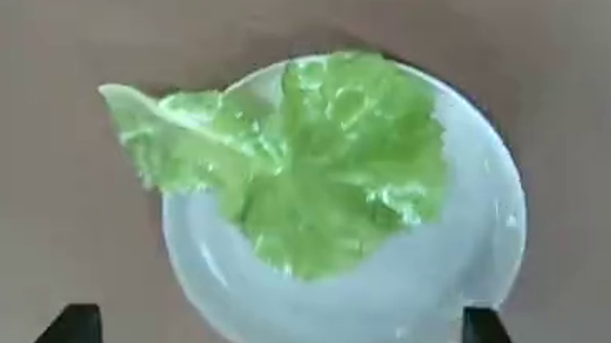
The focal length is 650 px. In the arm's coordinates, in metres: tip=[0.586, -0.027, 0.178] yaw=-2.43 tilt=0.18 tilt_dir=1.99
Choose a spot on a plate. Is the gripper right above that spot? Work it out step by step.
Plate: pixel (373, 323)
Where the gripper would land: (324, 115)
Gap right in the picture ≈ 0.025 m
Gap up in the picture ≈ -0.123 m
Picture right, in the arm's axes = (cos(yaw), sin(yaw)) = (cos(-2.43), sin(-2.43)) = (-0.757, -0.653)
Picture up, in the arm's axes = (-sin(yaw), cos(yaw)) = (0.653, -0.757)
Move = gap right × picture right + gap up × picture up = 0.025 × (-0.757, -0.653) + (-0.123) × (0.653, -0.757) = (-0.099, 0.077) m
Goal = tip + move = (0.586, -0.027) + (-0.099, 0.077) = (0.487, 0.050) m
Length of the move = √((-0.099)² + 0.077²) = 0.125 m
Lined up (within 0.02 m)? 0.125 ≥ 0.02, so no
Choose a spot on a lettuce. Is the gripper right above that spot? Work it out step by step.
Lettuce: pixel (322, 173)
Where the gripper would land: (324, 115)
Gap right in the picture ≈ -0.003 m
Gap up in the picture ≈ -0.032 m
Picture right, in the arm's axes = (cos(yaw), sin(yaw)) = (cos(-2.43), sin(-2.43)) = (-0.757, -0.653)
Picture up, in the arm's axes = (-sin(yaw), cos(yaw)) = (0.653, -0.757)
Move = gap right × picture right + gap up × picture up = -0.003 × (-0.757, -0.653) + (-0.032) × (0.653, -0.757) = (-0.019, 0.026) m
Goal = tip + move = (0.586, -0.027) + (-0.019, 0.026) = (0.567, -0.001) m
Length of the move = √((-0.019)² + 0.026²) = 0.032 m
Lined up (within 0.02 m)? 0.032 ≥ 0.02, so no
